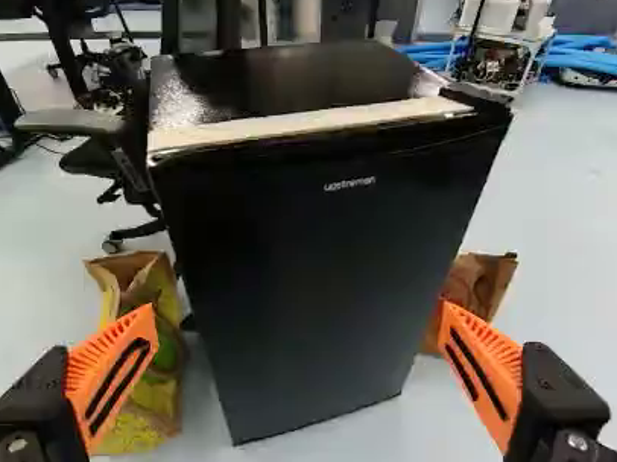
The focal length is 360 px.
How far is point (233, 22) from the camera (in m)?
0.88
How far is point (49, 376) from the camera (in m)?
0.12
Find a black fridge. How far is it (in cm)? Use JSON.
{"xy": [318, 174], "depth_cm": 44.3}
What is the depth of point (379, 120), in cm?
46.1
